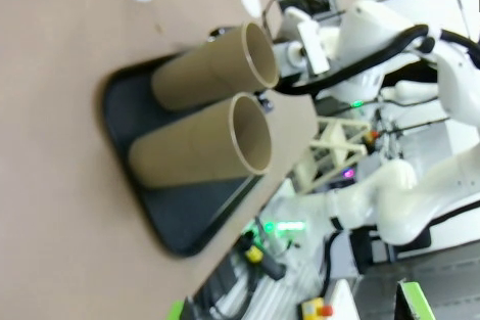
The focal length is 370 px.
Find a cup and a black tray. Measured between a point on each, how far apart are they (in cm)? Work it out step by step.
Cup: pixel (219, 143), depth ~ 35.5 cm
Black tray: pixel (187, 215), depth ~ 50.8 cm
Difference in the image plane ~ 11.1 cm
Depth difference = 50.8 - 35.5 = 15.3 cm
Total distance = sqrt(difference in the image plane**2 + depth difference**2) = sqrt(11.1**2 + 15.3**2) = 18.9 cm
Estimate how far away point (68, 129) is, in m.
0.361
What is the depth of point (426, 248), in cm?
341.0
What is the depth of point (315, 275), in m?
1.229
